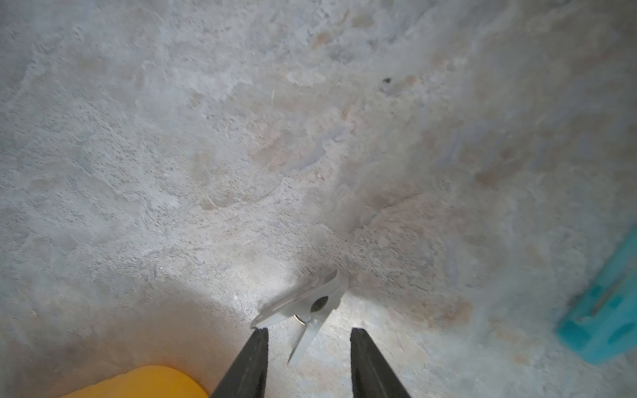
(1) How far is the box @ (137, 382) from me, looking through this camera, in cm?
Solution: 13.0
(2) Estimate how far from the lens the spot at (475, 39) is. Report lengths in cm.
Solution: 8.8
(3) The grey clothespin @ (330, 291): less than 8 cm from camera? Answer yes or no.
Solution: no
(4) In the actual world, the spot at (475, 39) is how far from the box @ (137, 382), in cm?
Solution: 23.3
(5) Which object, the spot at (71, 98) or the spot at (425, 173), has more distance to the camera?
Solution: spot at (71, 98)
